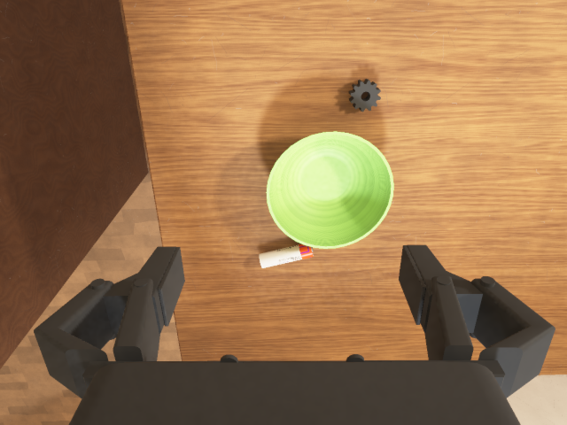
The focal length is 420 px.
- The gear at pixel x=368, y=99: more than 60 centimeters from the lens or not?
(A) Yes
(B) No
- (B)
- Would the battery at pixel x=285, y=255 be farther from the viewpoint than pixel x=125, y=132?
(A) No
(B) Yes
- (A)
- distance camera the bowl at pixel x=330, y=189
(A) 48.9 centimeters
(B) 21.0 centimeters
(C) 32.0 centimeters
(D) 74.6 centimeters
- (A)
- Compute the depth of pixel x=112, y=81 in camera coordinates.
(A) 117.8 centimeters
(B) 80.6 centimeters
- (A)
- Relative to the camera, is pixel x=213, y=42 nearer than pixel x=317, y=297?
(A) No
(B) Yes
- (B)
- How much distance separates the camera from pixel x=261, y=43?
(A) 90.8 centimeters
(B) 195.6 centimeters
(C) 19.6 centimeters
(D) 42.2 centimeters
- (D)
- I need the actual distance from the battery at pixel x=285, y=255 to the gear at pixel x=368, y=99, not the on-screen one.
(A) 20.4 centimeters
(B) 36.6 centimeters
(C) 65.5 centimeters
- (A)
